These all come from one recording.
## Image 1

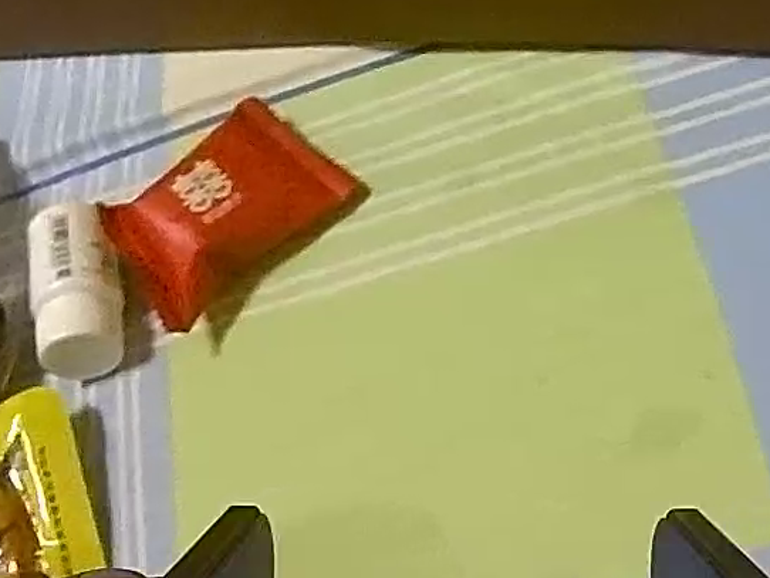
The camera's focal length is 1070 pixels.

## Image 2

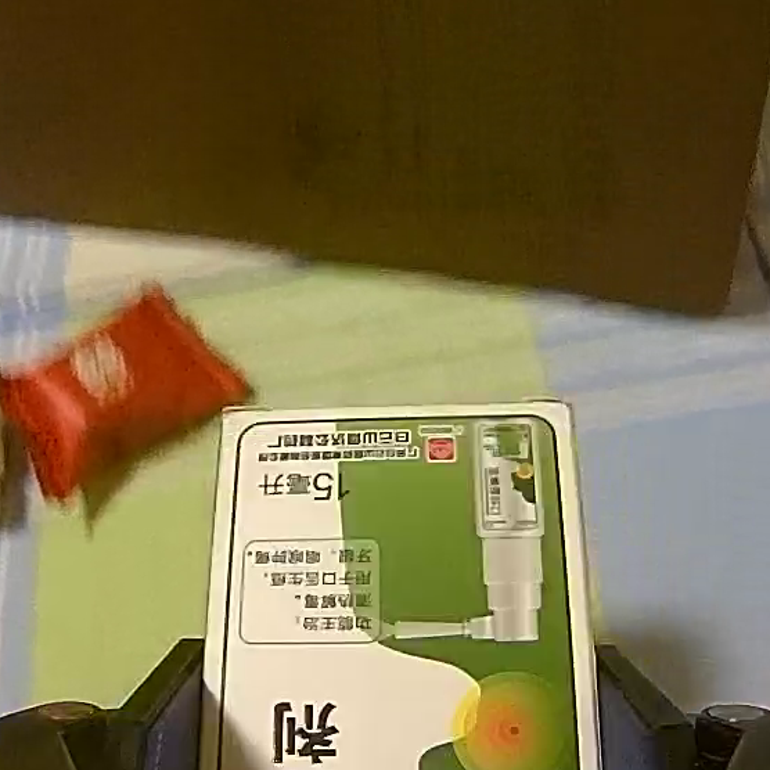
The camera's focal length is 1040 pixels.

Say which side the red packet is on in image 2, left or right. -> left
